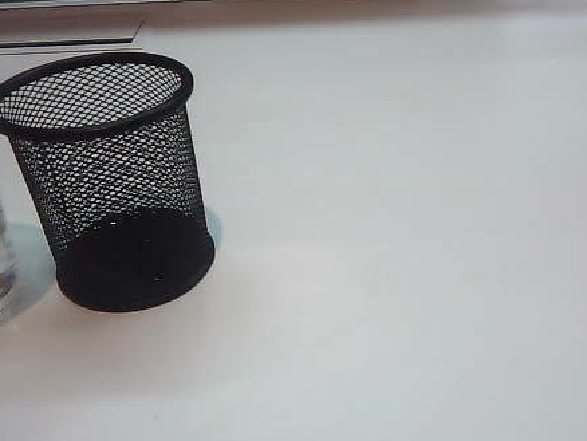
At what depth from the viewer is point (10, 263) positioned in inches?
11.79

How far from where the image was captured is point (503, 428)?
0.234m

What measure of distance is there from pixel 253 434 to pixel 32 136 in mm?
148

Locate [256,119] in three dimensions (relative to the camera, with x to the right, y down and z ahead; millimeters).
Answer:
(-28, -76, 469)

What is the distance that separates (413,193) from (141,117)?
0.605 feet

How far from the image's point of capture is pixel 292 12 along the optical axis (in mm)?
687

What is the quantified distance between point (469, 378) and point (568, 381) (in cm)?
4.1

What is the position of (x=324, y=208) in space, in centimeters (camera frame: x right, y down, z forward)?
(1.9, -0.7, 36.6)

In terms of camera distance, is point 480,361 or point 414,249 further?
point 414,249

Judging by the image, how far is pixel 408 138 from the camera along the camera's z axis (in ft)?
1.427

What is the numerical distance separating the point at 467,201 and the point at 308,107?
16.7 cm

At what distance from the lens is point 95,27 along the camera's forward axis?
2.188ft

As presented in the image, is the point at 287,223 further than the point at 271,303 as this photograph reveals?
Yes

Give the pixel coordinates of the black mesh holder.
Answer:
[111, 181]

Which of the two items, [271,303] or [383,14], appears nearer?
[271,303]

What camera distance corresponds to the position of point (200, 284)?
1.025 feet

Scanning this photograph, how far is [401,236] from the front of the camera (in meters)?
0.340

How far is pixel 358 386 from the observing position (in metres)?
0.253
